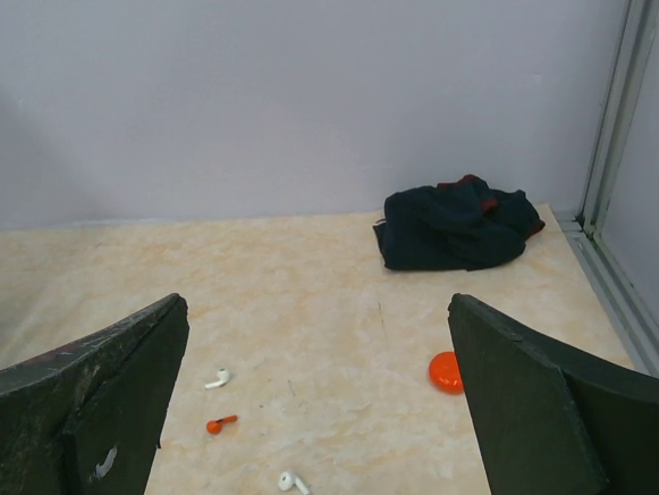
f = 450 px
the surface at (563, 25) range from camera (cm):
59
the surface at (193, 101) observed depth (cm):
71
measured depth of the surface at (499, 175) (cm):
72
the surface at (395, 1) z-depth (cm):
59
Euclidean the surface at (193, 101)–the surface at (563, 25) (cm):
55
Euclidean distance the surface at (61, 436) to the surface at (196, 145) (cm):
73
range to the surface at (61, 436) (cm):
8
